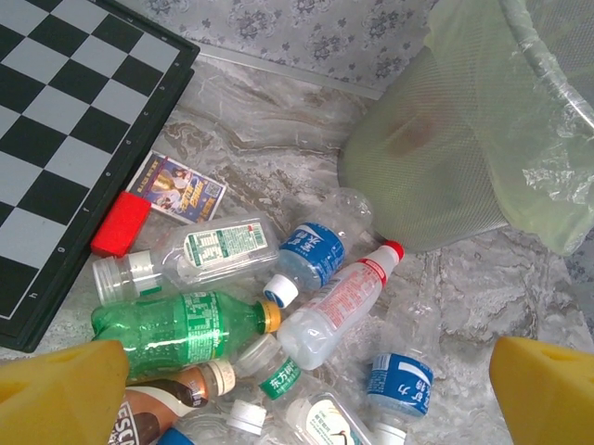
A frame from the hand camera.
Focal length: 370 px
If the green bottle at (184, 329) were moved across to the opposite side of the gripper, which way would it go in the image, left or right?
right
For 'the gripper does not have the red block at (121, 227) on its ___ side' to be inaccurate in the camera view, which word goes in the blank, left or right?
left
